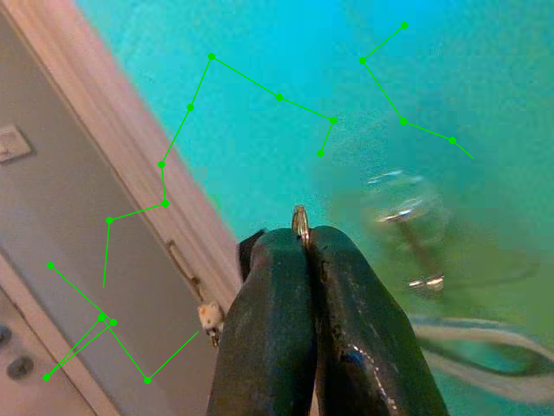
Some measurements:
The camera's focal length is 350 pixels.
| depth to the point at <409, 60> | 9.3cm |
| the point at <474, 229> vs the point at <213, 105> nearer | The point at <474, 229> |
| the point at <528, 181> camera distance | 8.9cm |
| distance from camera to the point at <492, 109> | 8.6cm |
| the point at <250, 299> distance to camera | 6.6cm |
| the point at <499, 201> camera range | 9.5cm |
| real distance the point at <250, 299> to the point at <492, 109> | 7.4cm |
